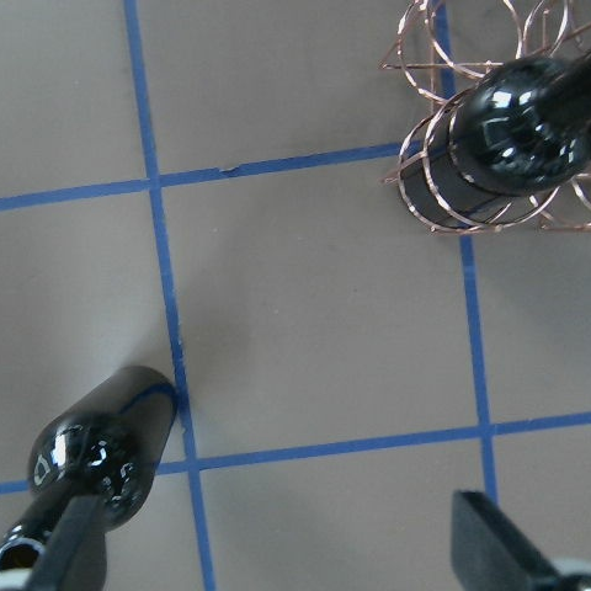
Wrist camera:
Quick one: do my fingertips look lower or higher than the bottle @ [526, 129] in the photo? lower
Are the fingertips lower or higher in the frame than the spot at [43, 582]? higher
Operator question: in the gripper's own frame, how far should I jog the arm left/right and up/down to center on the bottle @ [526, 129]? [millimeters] right 132 / up 129
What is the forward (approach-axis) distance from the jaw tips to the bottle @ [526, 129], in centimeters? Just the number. 13.1
